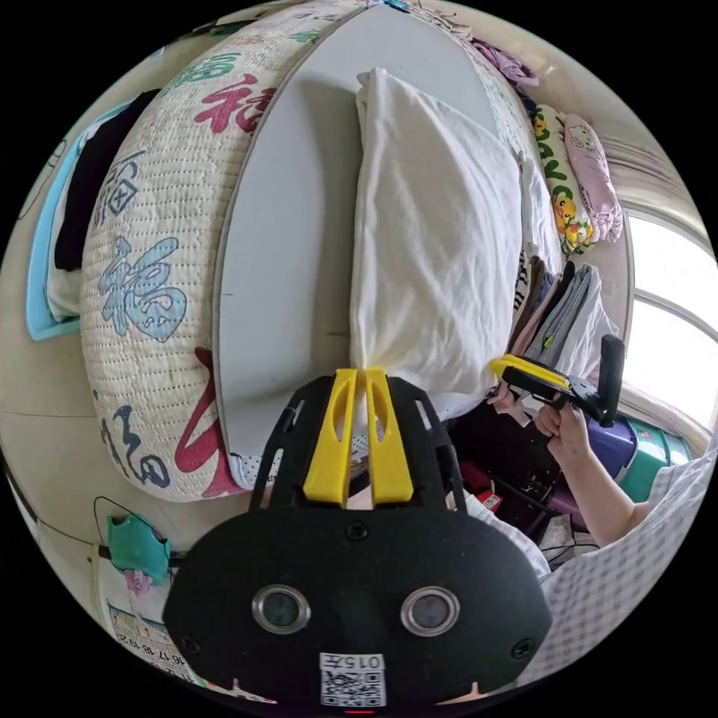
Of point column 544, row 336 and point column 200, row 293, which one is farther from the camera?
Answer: point column 544, row 336
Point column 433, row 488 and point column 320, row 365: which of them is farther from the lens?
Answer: point column 320, row 365
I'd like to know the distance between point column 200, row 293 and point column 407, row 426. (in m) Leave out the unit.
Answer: 0.127
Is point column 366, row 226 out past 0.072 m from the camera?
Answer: Yes
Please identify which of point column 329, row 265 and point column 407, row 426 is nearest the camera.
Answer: point column 407, row 426
